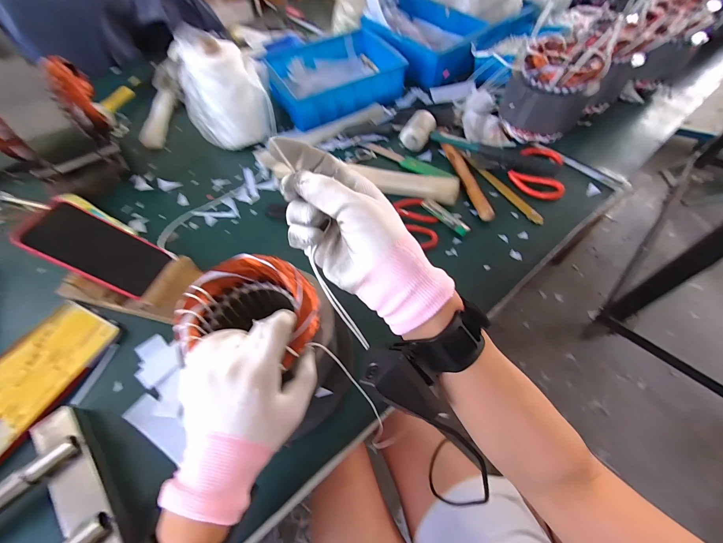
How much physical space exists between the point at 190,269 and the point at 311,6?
4.865ft

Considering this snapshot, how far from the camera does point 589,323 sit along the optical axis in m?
1.150

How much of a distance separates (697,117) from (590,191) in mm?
1736

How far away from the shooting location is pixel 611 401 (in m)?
1.043

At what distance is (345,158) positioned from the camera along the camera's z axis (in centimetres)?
62.0

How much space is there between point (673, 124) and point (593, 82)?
0.297 meters

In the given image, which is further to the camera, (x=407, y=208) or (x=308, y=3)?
(x=308, y=3)

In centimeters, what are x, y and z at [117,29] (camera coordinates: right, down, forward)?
(-69.7, -69.1, 87.3)

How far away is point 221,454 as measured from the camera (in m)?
0.217

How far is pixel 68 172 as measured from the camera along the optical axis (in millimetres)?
572

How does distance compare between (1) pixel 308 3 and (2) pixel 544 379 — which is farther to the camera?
(1) pixel 308 3

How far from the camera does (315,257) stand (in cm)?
24.5

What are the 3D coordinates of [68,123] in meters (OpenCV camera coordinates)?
(-0.499, -0.252, 0.521)

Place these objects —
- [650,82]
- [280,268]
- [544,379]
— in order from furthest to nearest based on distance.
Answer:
1. [544,379]
2. [650,82]
3. [280,268]

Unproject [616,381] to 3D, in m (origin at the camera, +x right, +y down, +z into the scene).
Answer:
(0.893, 0.385, 1.070)

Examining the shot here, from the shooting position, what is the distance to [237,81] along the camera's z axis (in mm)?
544

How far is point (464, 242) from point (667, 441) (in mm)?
1131

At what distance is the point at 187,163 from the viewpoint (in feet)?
2.019

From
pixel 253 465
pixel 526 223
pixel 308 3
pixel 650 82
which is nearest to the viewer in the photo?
pixel 253 465

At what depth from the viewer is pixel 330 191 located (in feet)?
0.671

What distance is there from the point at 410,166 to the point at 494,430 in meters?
0.468

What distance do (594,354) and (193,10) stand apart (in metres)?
1.687

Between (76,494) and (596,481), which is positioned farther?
(76,494)
